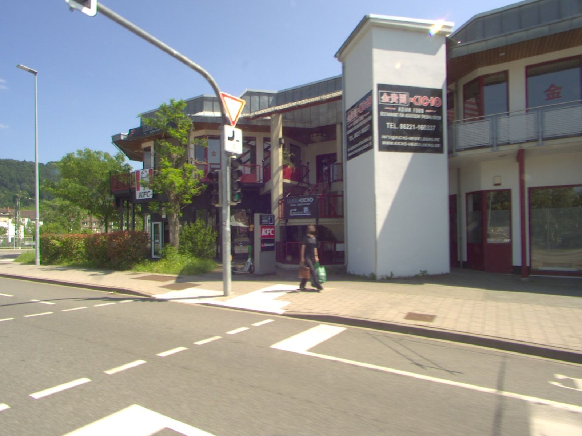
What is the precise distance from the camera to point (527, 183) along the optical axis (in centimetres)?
1229

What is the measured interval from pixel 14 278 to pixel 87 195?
12.0 m

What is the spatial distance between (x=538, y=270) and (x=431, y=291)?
5.96 m

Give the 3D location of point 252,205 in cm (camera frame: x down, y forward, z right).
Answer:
(-69, 2024, -218)

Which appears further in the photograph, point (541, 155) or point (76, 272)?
point (76, 272)

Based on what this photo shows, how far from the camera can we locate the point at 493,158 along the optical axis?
1231 centimetres

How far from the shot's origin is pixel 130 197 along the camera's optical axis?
23.2 metres

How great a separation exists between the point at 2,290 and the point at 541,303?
13482 mm

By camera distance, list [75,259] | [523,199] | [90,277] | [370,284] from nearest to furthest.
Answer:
[370,284], [523,199], [90,277], [75,259]

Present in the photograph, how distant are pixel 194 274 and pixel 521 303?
9.58m

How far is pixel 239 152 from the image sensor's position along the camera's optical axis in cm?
895

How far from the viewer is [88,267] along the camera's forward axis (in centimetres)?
1501

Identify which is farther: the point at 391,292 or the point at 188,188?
the point at 188,188

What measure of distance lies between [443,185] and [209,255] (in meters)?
9.77

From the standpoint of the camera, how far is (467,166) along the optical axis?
13.6 meters

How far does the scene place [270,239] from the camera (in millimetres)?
12758

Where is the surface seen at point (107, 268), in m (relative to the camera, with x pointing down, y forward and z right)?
(2.03, 14.53, -7.64)

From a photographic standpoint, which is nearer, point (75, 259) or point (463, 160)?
point (463, 160)

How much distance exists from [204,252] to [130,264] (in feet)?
9.94

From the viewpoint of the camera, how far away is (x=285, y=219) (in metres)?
17.2

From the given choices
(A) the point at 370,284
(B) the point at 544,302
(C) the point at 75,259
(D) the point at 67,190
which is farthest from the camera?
(D) the point at 67,190

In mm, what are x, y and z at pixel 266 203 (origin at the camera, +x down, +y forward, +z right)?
(-814, 20450, -1428)

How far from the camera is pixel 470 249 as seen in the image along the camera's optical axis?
13581 mm
